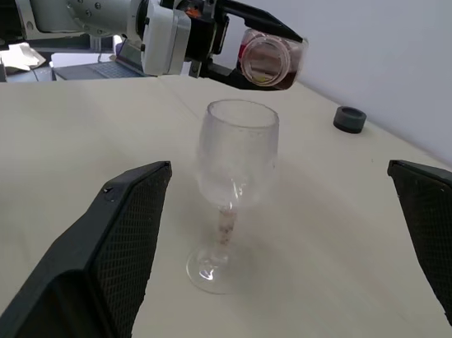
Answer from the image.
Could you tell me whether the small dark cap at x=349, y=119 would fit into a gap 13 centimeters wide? yes
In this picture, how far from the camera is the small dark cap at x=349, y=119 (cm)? 67.0 centimeters
